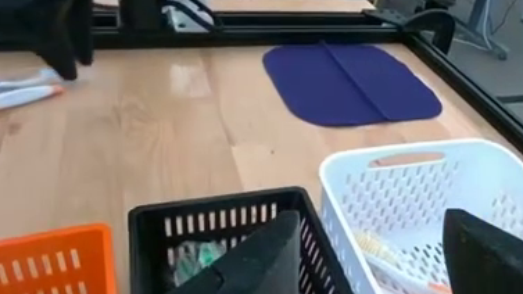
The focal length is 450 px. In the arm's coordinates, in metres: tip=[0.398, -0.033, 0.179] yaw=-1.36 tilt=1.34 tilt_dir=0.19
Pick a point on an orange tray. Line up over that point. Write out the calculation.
Orange tray: at (39, 275)
Spot straight below the gripper: below the picture
Error right in the picture ≈ -0.155 m
Error up in the picture ≈ 0.083 m
Picture right, in the arm's axes = (cos(yaw), sin(yaw)) = (cos(-1.36), sin(-1.36)) = (0.209, -0.978)
Picture up, in the arm's axes = (-sin(yaw), cos(yaw)) = (0.978, 0.209)
Move = error right × picture right + error up × picture up = -0.155 × (0.209, -0.978) + 0.083 × (0.978, 0.209) = (0.049, 0.169) m
New position = tip + move = (0.398, -0.033) + (0.049, 0.169) = (0.447, 0.136) m
Length of the move = √(0.049² + 0.169²) = 0.176 m
Lined up already (within 0.02 m)? 0.176 ≥ 0.02, so no
